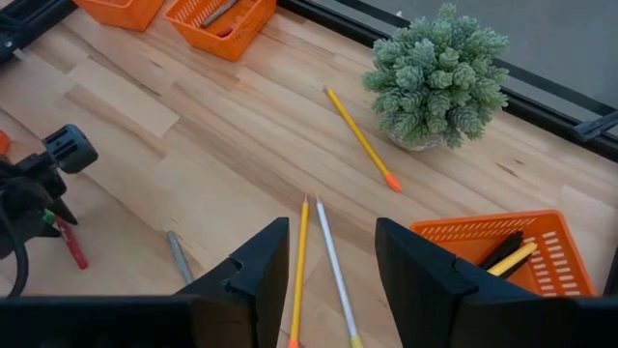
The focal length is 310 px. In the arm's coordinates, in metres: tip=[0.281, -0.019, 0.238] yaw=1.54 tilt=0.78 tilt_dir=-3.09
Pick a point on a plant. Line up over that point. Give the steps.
Plant: pixel (436, 78)
Where the gripper would land: (334, 287)
Gap right in the picture ~ 0.101 m
Gap up in the picture ~ 0.174 m
Picture right, in the arm's axes = (cos(yaw), sin(yaw)) = (cos(1.54), sin(1.54)) = (0.031, 1.000)
Picture up, in the arm's axes = (-sin(yaw), cos(yaw)) = (-1.000, 0.031)
Move = gap right * picture right + gap up * picture up = 0.101 * (0.031, 1.000) + 0.174 * (-1.000, 0.031) = (-0.171, 0.106) m
Goal = tip + move = (0.281, -0.019) + (-0.171, 0.106) = (0.110, 0.087) m
Distance to move = sqrt((-0.171)**2 + 0.106**2) = 0.201 m
Lined up before the move (within 0.02 m)? 0.201 >= 0.02, so no
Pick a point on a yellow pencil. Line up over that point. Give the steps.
Yellow pencil: pixel (393, 184)
Where the gripper would land: (334, 287)
Gap right in the picture ~ 0.074 m
Gap up in the picture ~ 0.118 m
Picture right, in the arm's axes = (cos(yaw), sin(yaw)) = (cos(1.54), sin(1.54)) = (0.031, 1.000)
Picture up, in the arm's axes = (-sin(yaw), cos(yaw)) = (-1.000, 0.031)
Move = gap right * picture right + gap up * picture up = 0.074 * (0.031, 1.000) + 0.118 * (-1.000, 0.031) = (-0.116, 0.078) m
Goal = tip + move = (0.281, -0.019) + (-0.116, 0.078) = (0.165, 0.059) m
Distance to move = sqrt((-0.116)**2 + 0.078**2) = 0.140 m
Lined up before the move (within 0.02 m)? 0.140 >= 0.02, so no
